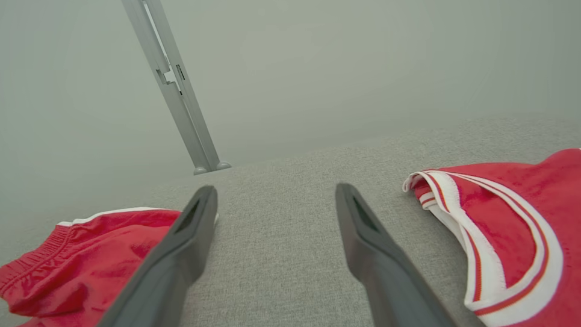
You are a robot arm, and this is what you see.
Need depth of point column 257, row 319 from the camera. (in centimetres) ~21.8 cm
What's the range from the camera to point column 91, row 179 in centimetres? ~80.4 cm
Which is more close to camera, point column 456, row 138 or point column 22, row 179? point column 456, row 138
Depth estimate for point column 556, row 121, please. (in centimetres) ~41.0 cm
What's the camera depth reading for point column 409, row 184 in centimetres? ~29.7 cm
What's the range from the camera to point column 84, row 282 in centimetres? ~19.6 cm
